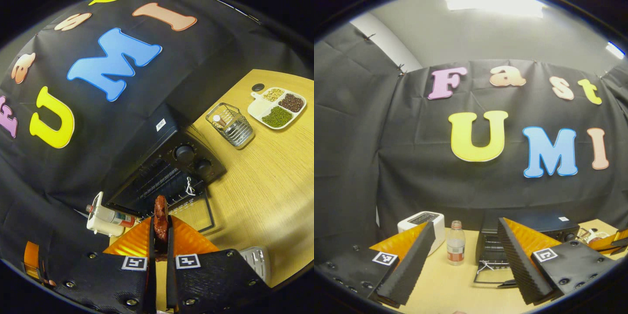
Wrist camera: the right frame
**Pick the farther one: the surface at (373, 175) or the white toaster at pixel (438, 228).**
The surface at (373, 175) is the farther one.

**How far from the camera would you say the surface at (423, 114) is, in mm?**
It's about 874 mm away.

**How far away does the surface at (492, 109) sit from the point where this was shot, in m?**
I'd say 0.81 m.

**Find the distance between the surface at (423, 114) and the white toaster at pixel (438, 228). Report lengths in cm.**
I get 79 cm.

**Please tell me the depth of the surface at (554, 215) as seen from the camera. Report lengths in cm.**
About 44 cm.

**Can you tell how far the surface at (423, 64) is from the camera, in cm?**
Maybe 181 cm.

